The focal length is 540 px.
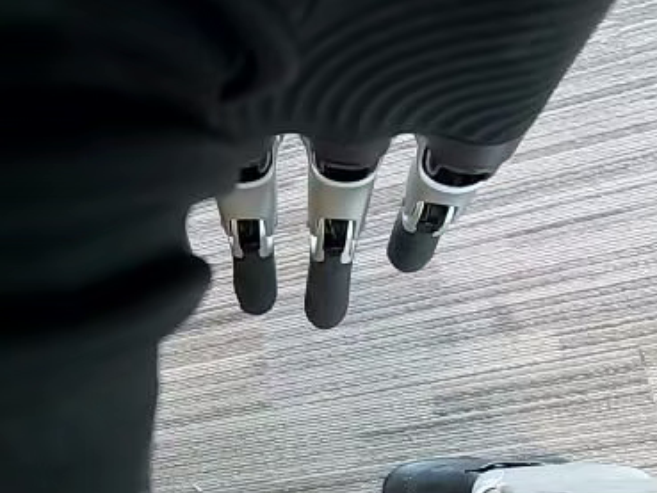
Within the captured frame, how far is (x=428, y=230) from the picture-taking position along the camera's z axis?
0.16 meters

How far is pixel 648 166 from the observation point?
0.59 metres

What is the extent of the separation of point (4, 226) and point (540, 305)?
0.57m

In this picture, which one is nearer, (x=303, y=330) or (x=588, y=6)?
(x=588, y=6)

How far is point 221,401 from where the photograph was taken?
57.4cm

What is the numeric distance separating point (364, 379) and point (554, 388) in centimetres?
18.5

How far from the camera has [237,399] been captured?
22.52 inches

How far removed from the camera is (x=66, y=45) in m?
0.04

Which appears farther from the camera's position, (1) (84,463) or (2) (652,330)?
(2) (652,330)

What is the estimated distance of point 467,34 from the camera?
0.219 feet

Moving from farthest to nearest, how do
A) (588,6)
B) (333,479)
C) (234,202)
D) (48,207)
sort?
(333,479) > (234,202) > (588,6) > (48,207)

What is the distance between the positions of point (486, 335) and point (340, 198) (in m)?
0.45

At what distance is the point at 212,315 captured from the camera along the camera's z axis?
615mm

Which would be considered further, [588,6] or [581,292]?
[581,292]

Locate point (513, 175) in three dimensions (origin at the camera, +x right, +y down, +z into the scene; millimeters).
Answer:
(198, -74, 612)

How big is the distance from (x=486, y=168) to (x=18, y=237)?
0.10 metres

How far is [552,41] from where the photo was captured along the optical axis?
7.2cm

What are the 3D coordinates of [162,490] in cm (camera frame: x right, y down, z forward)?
(-18.3, 26.8, 54.7)

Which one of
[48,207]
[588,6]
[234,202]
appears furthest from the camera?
[234,202]

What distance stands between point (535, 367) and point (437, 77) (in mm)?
517

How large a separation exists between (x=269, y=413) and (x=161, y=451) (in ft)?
0.44

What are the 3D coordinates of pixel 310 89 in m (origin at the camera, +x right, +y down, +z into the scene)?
(-0.002, -0.019, 0.068)

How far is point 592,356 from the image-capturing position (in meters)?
0.53
